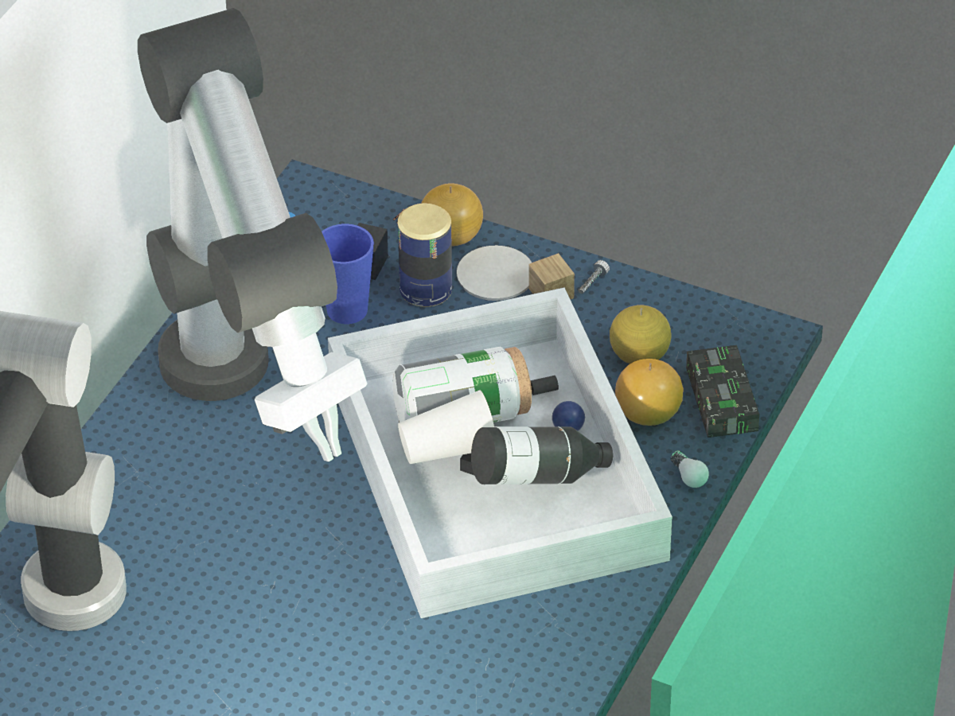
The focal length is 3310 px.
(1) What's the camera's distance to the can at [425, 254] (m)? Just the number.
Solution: 4.07
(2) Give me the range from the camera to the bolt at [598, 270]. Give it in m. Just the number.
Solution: 4.16
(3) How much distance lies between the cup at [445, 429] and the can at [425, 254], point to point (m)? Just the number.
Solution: 0.30
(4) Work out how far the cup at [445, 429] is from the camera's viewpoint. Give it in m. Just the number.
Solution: 3.85
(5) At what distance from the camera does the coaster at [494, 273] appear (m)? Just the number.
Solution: 4.18
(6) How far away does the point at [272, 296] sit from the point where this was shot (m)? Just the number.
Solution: 3.53
